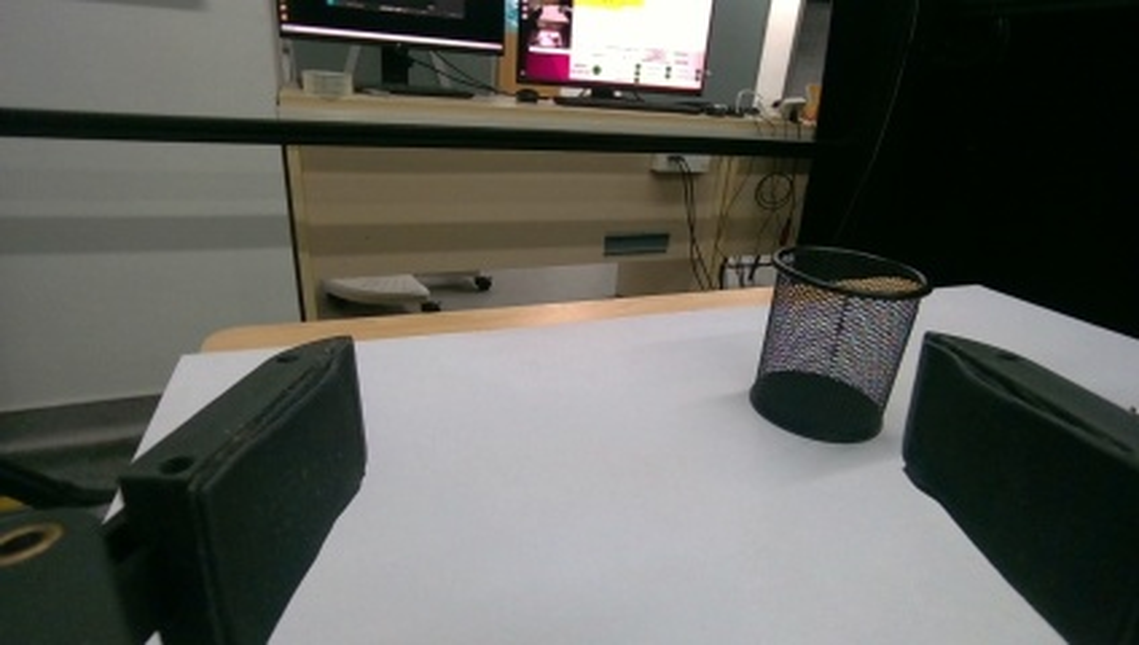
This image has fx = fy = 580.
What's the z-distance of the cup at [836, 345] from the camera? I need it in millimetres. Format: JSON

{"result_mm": 324}

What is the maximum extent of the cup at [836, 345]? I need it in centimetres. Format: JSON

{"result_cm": 12.5}

